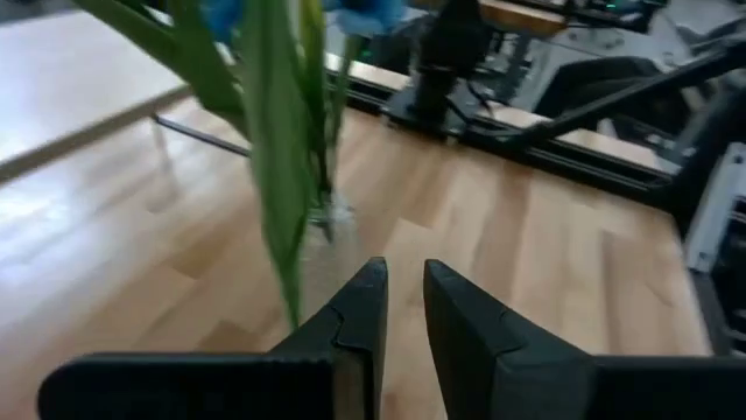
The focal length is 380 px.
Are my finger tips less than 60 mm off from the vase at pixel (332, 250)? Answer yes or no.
No
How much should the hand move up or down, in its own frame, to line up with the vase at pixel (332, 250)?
Down 51 mm
